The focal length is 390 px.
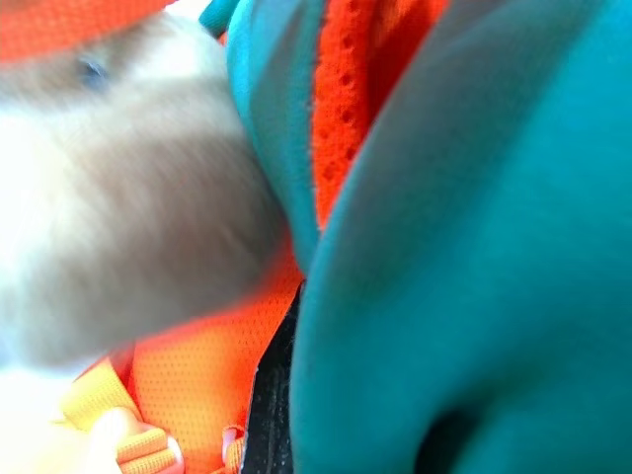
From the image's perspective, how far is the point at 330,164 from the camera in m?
0.065

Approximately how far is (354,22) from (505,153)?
0.031m

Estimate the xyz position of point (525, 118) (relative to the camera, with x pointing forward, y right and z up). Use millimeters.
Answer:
(45, 25, 14)

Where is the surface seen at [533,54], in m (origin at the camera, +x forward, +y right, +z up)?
(0.044, 0.026, 0.021)

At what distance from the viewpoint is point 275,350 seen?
0.070m

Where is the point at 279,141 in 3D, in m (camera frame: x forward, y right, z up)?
(0.068, -0.005, 0.017)

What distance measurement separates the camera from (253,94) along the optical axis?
0.073 meters

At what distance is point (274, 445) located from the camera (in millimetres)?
63

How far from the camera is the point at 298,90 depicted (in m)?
0.063

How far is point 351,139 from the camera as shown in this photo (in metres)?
0.063

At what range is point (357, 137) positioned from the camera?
6.2 centimetres

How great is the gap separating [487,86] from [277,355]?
5.3 cm

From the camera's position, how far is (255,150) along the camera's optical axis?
0.077 metres

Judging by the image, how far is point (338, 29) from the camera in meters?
0.059

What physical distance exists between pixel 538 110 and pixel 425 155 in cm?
1.3
